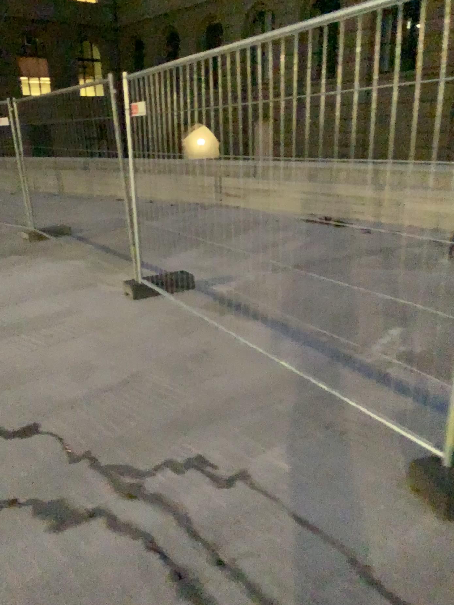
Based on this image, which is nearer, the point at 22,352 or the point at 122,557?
the point at 122,557

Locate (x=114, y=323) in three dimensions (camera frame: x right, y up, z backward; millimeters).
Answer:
(-925, -173, -4238)

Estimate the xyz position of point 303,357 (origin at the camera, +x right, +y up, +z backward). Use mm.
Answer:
(514, -373, -3480)

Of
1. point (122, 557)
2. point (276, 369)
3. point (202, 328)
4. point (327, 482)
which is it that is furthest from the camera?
point (202, 328)

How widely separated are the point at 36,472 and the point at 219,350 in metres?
1.58

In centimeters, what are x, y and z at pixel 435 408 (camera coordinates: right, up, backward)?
(111, -57, -276)

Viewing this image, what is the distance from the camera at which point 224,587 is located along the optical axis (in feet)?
5.71

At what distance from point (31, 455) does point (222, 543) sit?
3.70 feet

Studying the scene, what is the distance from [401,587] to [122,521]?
1.07 metres

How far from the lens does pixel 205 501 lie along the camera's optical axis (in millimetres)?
2191

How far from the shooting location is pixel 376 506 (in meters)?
2.11

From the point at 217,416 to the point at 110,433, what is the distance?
0.59 metres

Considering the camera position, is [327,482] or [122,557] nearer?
[122,557]

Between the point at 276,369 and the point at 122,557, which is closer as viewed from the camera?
the point at 122,557

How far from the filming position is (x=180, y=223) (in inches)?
157

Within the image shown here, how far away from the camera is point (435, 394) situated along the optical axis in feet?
9.69

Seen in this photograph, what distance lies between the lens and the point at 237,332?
3.95 metres

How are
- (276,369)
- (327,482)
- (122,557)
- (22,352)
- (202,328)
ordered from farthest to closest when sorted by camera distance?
(202,328), (22,352), (276,369), (327,482), (122,557)

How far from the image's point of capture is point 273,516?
2.09m

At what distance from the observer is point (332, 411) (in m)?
2.84

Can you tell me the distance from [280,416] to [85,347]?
168cm

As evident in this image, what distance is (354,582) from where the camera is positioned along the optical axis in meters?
1.77

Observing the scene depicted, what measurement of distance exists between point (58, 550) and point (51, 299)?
131 inches
